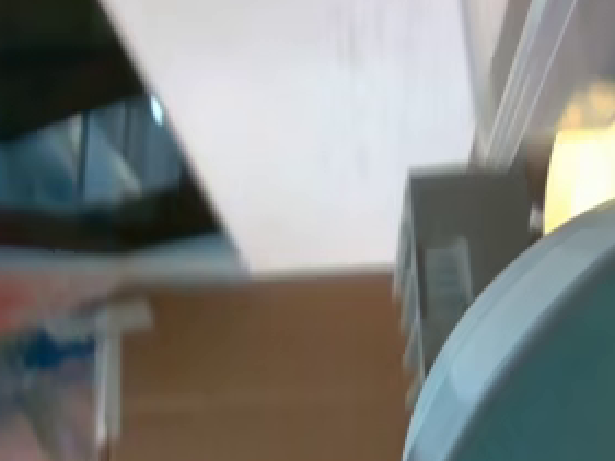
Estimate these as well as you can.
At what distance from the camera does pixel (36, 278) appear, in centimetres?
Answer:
129.2 cm.
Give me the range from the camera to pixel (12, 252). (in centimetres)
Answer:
131.6 cm.
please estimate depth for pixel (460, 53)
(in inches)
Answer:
27.8 in.
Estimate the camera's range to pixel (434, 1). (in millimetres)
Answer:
639 mm.
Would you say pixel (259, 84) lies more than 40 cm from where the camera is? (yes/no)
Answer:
Yes.
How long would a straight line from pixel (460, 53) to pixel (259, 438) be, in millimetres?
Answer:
700 mm.
